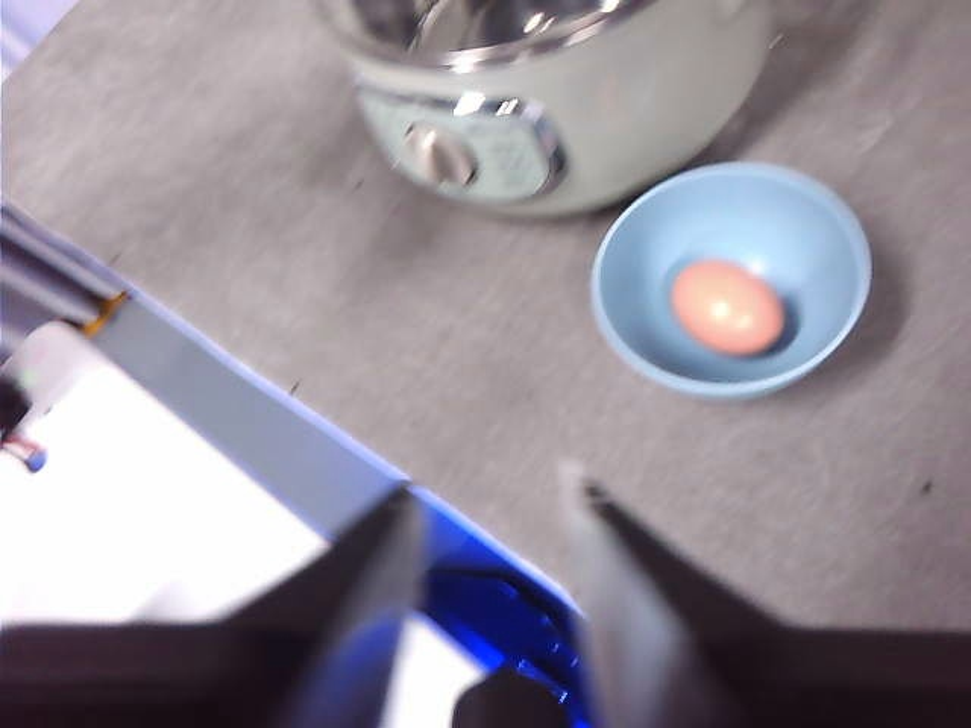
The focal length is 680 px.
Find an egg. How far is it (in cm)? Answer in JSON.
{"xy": [722, 304], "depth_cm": 33.4}
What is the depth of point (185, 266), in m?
0.514
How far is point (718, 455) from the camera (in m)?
0.342
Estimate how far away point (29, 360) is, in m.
0.524
